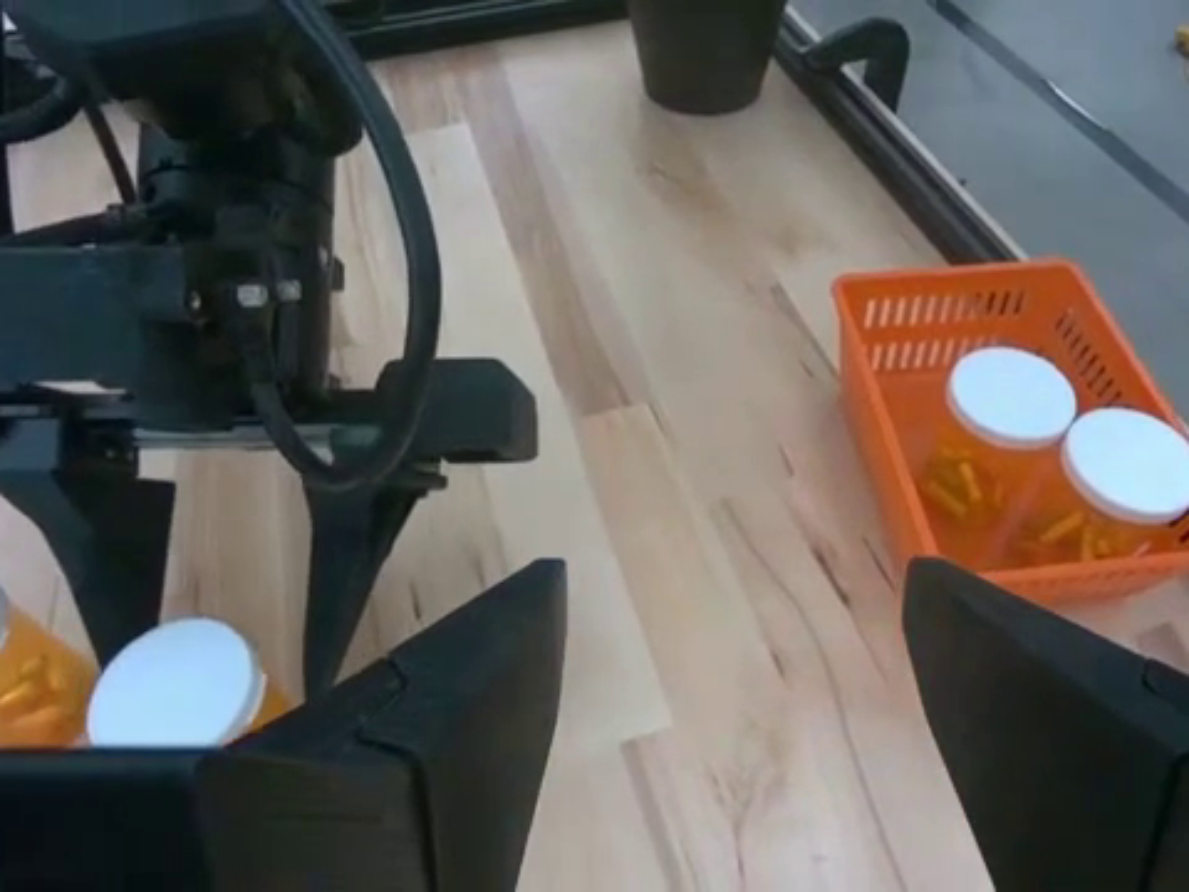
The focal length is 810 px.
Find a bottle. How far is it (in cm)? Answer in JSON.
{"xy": [189, 692], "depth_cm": 22.9}
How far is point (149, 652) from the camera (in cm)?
23.6
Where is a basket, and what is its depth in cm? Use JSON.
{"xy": [920, 313], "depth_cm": 36.4}
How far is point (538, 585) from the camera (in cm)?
9.5
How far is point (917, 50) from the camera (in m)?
2.279
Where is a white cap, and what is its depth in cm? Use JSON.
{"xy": [1135, 469], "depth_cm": 27.3}
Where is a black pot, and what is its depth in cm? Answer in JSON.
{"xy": [704, 38], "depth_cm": 48.1}
